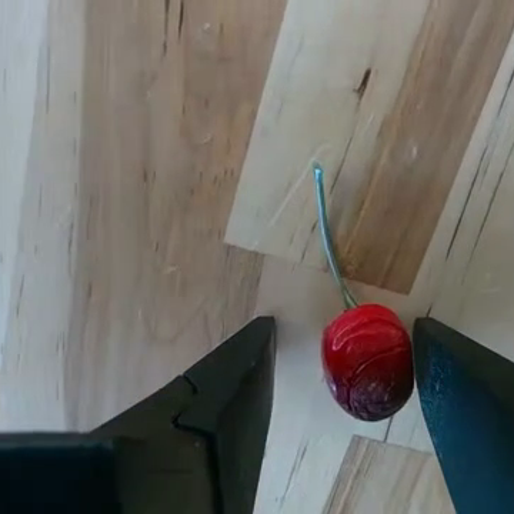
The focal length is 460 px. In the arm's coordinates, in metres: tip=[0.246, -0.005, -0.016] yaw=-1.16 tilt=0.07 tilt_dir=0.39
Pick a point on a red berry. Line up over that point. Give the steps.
Red berry: pixel (367, 361)
Going straight down, the gripper lands at: (353, 341)
Offset right in the picture ~ 0.002 m
Offset up in the picture ~ 0.001 m
Picture right, in the arm's axes = (cos(yaw), sin(yaw)) = (cos(-1.16), sin(-1.16)) = (0.399, -0.917)
Picture up, in the arm's axes = (-sin(yaw), cos(yaw)) = (0.917, 0.399)
Move = offset right * picture right + offset up * picture up = 0.002 * (0.399, -0.917) + 0.001 * (0.917, 0.399) = (0.002, -0.001) m
New position = tip + move = (0.246, -0.005) + (0.002, -0.001) = (0.248, -0.006) m
Distance to move = sqrt(0.002**2 + (-0.001)**2) = 0.002 m
Lined up before the move (within 0.02 m)? 0.002 < 0.02, so yes
